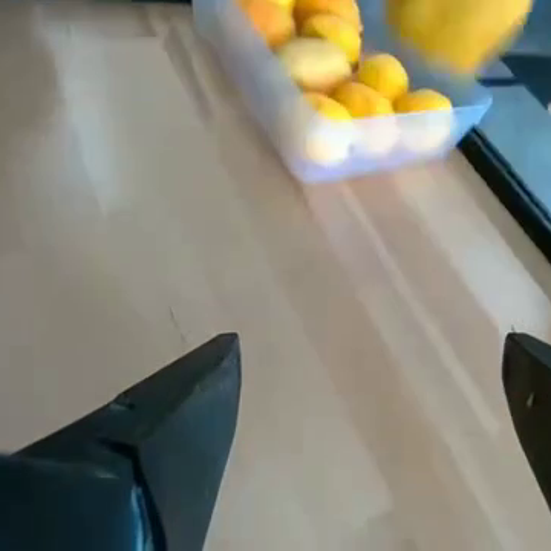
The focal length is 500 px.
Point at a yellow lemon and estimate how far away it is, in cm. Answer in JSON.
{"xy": [383, 75], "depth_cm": 44.0}
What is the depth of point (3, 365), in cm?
24.9
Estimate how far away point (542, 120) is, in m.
2.513
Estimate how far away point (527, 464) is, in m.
0.308
